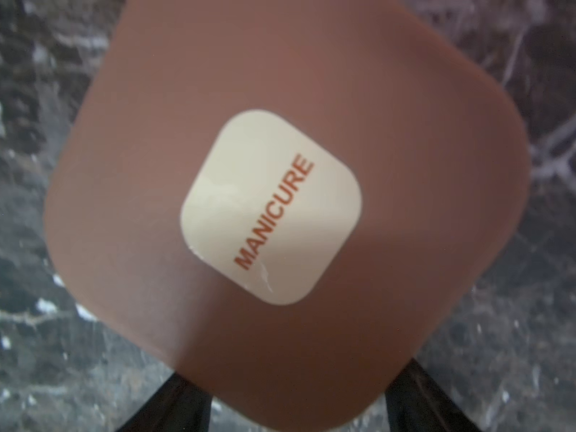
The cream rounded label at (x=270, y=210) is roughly 4.1 cm across.
